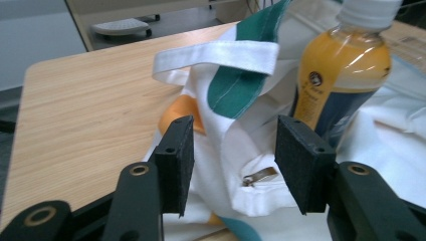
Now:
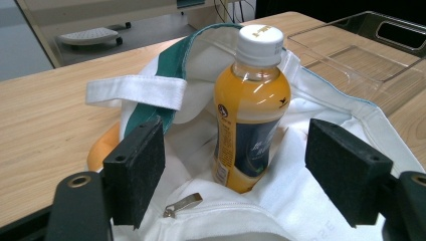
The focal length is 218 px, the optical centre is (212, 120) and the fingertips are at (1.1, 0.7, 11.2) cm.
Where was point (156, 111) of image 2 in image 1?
[240, 79]
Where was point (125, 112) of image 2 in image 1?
[202, 81]
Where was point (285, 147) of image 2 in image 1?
[358, 129]
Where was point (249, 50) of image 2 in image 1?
[363, 9]
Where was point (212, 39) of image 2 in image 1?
[295, 10]
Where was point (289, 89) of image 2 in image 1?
[390, 61]
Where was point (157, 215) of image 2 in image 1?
[237, 183]
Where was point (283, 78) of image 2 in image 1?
[386, 47]
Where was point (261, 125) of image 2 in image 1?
[358, 95]
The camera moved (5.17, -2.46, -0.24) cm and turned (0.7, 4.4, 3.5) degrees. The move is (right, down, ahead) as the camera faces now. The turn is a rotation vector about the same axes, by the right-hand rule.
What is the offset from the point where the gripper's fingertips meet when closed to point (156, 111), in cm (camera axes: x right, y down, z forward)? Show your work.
Same point in image 1: (240, 79)
Lens distortion: small
Without the rotation = (240, 79) rotated by (-0.7, -4.4, -3.5) degrees = (221, 81)
Disparity in x = 221 − 156 = 65 px
Pixels from centre = 221 − 212 = 9 px
Depth = (focal length × move right − pixels from centre × move ahead) ÷ disparity = (218 × 5.17 − 9 × (-0.24)) ÷ 65 = (1127.06 − (-2.16)) ÷ 65 = 1129.22 ÷ 65 = 17.4 cm
Right of the camera = (x − centre x) × depth ÷ focal length = (156 − 212) × 17.4 ÷ 218 = -4.5 cm
Down from the camera = (y − centre y) × depth ÷ focal length = (111 − 120) × 17.4 ÷ 218 = -0.7 cm
Offset = (right, down, depth) − fingertips = (-4.5, -0.7, 17.4) − (1.1, 0.7, 11.2) = (-5.6, -1.4, 6.2) cm
Is that point where the fingertips would close? no
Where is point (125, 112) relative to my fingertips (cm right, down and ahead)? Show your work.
Same point in image 1: (202, 81)
Lens distortion: small
Without the rotation = (202, 81) rotated by (-0.7, -4.4, -3.5) degrees = (183, 85)
Disparity in x = 183 − 125 = 58 px
Pixels from centre = 183 − 212 = -29 px
Depth = (focal length × move right − pixels from centre × move ahead) ÷ disparity = (218 × 5.17 − (-29) × (-0.24)) ÷ 58 = (1127.06 − 6.96) ÷ 58 = 1120.1 ÷ 58 = 19.3 cm
Right of the camera = (x − centre x) × depth ÷ focal length = (125 − 212) × 19.3 ÷ 218 = -7.7 cm
Down from the camera = (y − centre y) × depth ÷ focal length = (112 − 120) × 19.3 ÷ 218 = -0.7 cm
Offset = (right, down, depth) − fingertips = (-7.7, -0.7, 19.3) − (1.1, 0.7, 11.2) = (-8.8, -1.4, 8.1) cm
Is that point where the fingertips would close? no
